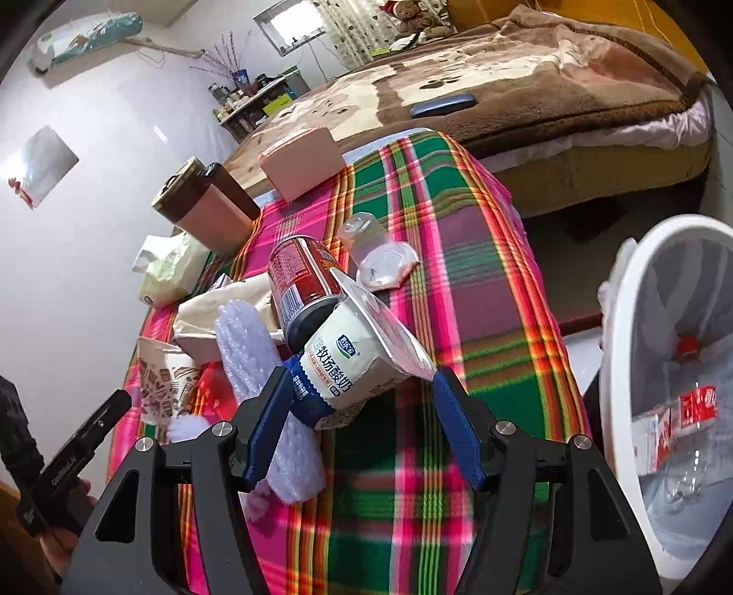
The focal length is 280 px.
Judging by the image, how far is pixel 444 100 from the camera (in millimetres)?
459

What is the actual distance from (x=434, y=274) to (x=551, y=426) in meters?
0.113

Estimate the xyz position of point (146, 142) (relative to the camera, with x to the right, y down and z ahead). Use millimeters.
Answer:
(-1328, -1014, 1163)

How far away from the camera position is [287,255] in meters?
0.167

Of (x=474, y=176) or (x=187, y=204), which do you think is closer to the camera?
(x=474, y=176)

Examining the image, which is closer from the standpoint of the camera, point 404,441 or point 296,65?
point 404,441

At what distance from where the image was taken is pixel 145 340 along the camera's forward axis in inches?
7.81

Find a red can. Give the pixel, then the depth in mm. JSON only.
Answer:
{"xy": [300, 279], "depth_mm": 150}

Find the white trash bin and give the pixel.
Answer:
[642,321]

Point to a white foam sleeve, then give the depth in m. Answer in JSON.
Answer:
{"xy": [257, 366], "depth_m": 0.137}

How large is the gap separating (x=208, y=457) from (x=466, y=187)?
23.4 centimetres

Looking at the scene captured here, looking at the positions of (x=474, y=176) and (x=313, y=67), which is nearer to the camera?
(x=474, y=176)

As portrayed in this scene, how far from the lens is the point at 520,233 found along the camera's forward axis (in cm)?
25.9

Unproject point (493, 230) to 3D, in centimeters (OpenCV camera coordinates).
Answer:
(9.0, -4.9, 17.0)

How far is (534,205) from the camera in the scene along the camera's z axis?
44.6 cm

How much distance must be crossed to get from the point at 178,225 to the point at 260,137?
0.986m

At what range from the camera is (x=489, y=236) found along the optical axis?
168mm

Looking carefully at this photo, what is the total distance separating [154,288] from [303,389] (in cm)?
37.1

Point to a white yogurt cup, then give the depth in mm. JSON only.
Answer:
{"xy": [353, 362], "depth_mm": 111}

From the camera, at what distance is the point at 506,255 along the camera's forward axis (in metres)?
0.156

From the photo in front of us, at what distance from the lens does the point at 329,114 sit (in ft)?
2.543
